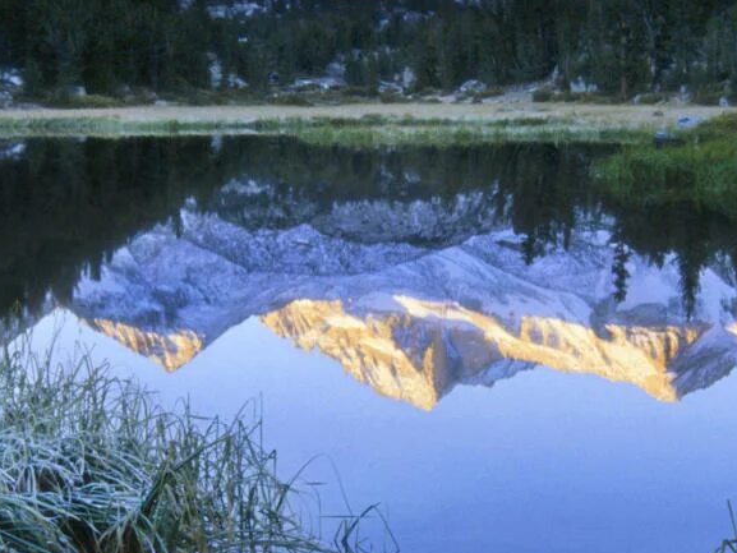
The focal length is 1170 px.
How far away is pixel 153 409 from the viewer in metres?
8.32

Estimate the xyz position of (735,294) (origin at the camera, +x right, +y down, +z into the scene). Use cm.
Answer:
(431, 23, 1378)

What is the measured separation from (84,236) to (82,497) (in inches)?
589

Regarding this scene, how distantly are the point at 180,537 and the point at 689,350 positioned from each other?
22.0 ft

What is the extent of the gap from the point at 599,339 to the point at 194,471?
6443mm

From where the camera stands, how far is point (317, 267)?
17.7 meters

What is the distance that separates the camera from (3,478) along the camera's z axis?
5793 millimetres

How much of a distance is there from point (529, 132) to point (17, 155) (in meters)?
19.8

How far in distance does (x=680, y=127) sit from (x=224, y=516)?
124 feet

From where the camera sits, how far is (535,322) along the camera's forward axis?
41.5 feet

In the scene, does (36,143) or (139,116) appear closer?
(36,143)

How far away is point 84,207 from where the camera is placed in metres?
24.5

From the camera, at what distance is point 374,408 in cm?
912

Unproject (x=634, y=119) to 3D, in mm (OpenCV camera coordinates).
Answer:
(11707, -6854, 52125)

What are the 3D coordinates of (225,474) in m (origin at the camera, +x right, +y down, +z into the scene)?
(-0.79, 1.10, 6.46)

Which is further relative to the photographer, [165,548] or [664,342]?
[664,342]

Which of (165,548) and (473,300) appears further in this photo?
(473,300)

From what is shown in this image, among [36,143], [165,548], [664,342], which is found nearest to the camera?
[165,548]

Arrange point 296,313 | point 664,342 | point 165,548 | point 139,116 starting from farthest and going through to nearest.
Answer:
point 139,116, point 296,313, point 664,342, point 165,548

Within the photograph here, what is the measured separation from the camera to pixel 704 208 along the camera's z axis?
2151 centimetres

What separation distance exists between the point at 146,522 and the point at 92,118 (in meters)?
64.4

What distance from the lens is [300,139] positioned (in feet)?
153

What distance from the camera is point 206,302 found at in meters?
14.3
